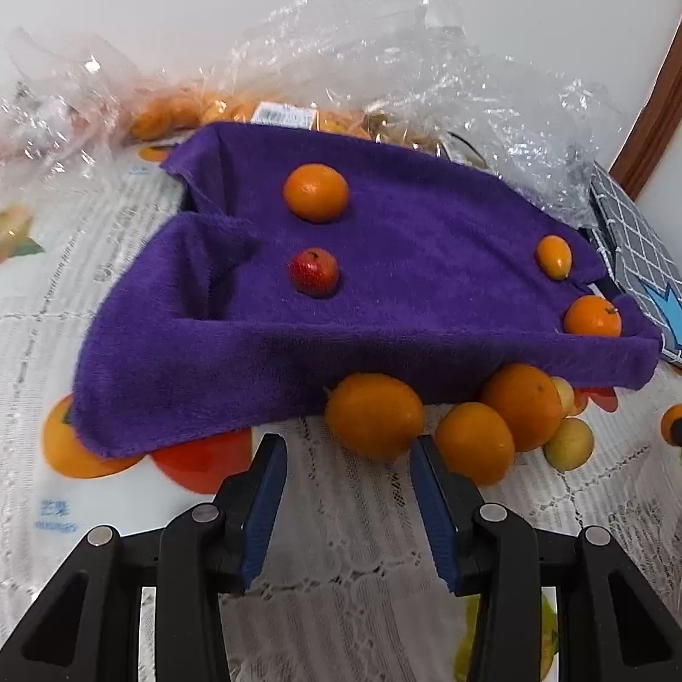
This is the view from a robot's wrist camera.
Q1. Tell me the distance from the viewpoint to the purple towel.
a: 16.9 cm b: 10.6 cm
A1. b

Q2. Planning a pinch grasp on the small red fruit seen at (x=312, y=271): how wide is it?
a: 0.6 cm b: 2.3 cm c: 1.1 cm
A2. b

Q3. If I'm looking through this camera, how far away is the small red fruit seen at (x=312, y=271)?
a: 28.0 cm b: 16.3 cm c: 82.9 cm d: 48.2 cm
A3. b

